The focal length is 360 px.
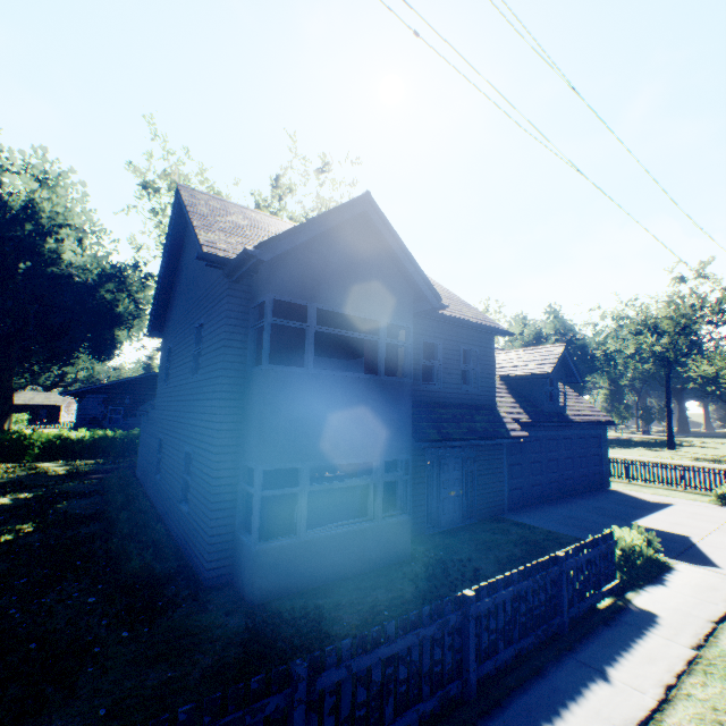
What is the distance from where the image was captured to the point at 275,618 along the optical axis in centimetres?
641

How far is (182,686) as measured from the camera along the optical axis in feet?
15.7

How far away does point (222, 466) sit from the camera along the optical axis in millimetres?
7828

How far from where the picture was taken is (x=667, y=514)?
1403 centimetres

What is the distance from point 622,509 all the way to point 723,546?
4008mm

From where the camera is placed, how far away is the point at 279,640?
582 centimetres

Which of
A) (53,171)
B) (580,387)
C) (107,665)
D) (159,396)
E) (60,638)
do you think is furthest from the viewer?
(580,387)

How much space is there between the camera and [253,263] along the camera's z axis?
7234 mm

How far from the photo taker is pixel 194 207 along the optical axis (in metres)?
10.8

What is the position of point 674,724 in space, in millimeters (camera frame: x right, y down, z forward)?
(3666, 4253, 4273)

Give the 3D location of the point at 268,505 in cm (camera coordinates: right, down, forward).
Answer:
(-199, 300, 764)

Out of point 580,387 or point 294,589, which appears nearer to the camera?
point 294,589

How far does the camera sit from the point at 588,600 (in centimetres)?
675

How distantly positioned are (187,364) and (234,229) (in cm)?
428

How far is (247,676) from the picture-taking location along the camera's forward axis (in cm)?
501

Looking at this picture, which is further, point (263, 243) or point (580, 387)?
point (580, 387)

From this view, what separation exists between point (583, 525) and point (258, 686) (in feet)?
41.6

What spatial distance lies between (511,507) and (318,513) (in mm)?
7342

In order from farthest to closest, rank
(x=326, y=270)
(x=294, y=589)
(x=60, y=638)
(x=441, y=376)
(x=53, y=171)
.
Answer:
1. (x=53, y=171)
2. (x=441, y=376)
3. (x=326, y=270)
4. (x=294, y=589)
5. (x=60, y=638)

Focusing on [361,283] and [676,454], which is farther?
[676,454]

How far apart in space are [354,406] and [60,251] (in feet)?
121

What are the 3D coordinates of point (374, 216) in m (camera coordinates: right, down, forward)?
(0.29, -3.58, 8.85)

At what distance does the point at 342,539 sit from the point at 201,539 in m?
3.09
